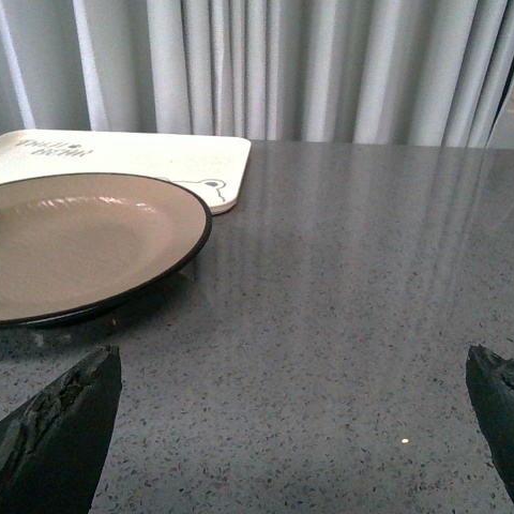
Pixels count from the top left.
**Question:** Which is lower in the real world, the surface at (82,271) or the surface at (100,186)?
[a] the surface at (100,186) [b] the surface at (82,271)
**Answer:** [b] the surface at (82,271)

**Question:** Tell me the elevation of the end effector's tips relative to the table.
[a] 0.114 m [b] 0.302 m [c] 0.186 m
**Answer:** [a] 0.114 m

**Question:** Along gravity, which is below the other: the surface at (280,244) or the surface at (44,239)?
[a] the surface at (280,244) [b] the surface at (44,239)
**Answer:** [a] the surface at (280,244)

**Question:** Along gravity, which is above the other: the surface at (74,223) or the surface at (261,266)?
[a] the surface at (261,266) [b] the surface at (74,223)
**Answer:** [b] the surface at (74,223)

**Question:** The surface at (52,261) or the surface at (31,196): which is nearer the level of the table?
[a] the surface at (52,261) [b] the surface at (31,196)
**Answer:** [a] the surface at (52,261)

